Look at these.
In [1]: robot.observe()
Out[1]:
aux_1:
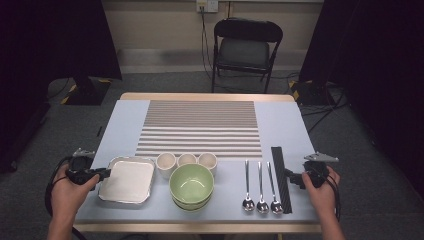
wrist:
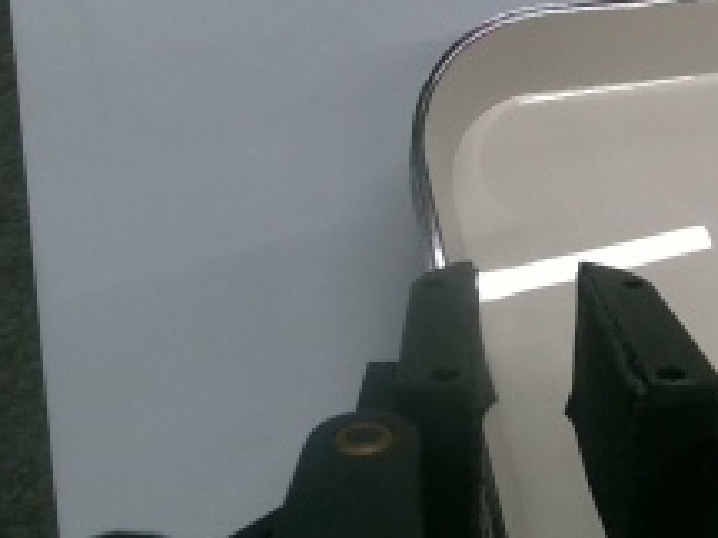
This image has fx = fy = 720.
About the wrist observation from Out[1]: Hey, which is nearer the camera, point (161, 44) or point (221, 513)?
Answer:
Point (221, 513)
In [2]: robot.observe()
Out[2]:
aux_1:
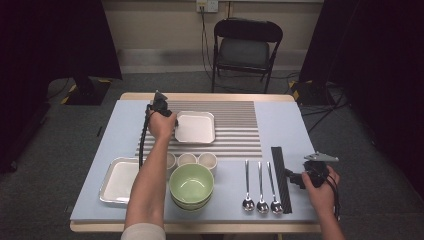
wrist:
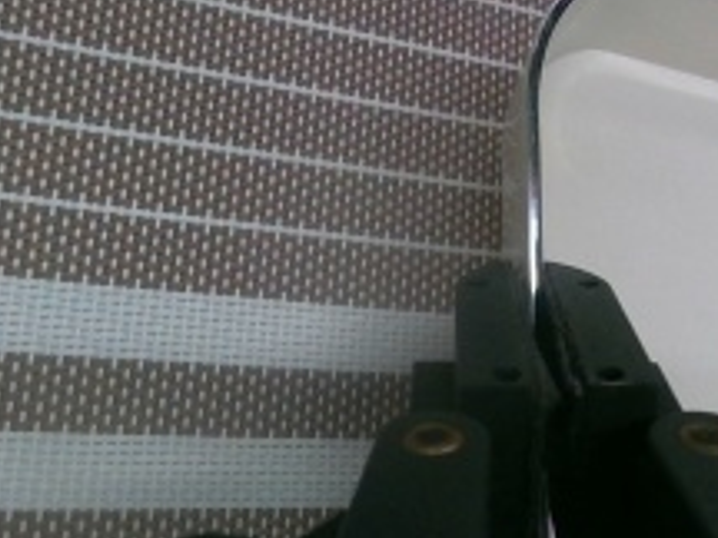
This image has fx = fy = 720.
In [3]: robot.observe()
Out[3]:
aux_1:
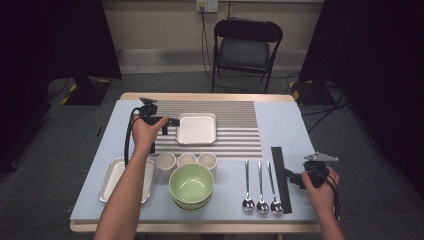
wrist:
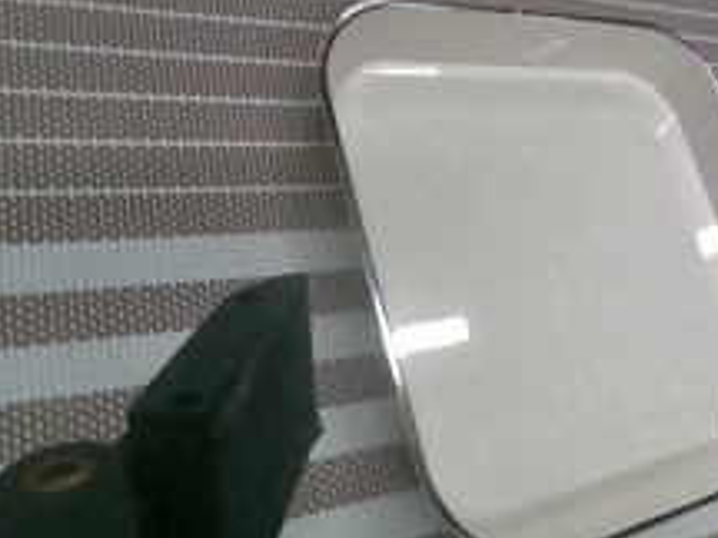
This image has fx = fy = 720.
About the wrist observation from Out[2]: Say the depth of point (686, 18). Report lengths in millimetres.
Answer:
135 mm
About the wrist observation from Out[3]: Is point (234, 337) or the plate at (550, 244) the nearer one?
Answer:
Point (234, 337)
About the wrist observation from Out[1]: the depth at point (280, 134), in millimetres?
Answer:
167 mm
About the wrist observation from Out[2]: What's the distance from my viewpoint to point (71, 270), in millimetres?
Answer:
117 mm
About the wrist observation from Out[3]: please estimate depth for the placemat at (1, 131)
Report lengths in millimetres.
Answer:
170 mm
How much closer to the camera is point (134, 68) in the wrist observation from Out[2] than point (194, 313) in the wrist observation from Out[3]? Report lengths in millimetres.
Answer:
46 mm
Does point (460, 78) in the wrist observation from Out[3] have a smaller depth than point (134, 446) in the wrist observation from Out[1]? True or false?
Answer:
False
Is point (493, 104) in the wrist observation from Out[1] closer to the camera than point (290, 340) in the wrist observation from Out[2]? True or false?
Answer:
False
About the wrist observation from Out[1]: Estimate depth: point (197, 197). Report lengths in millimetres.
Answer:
162 mm
